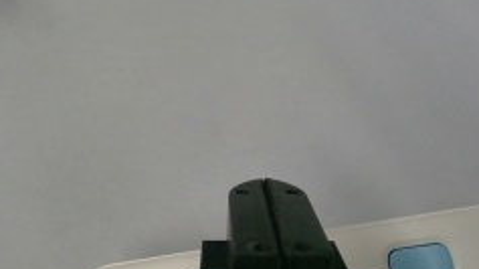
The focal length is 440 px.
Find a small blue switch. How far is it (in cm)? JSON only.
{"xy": [419, 263], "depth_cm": 13.4}
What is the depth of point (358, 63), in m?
0.192
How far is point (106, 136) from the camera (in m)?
0.214
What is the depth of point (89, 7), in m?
0.245
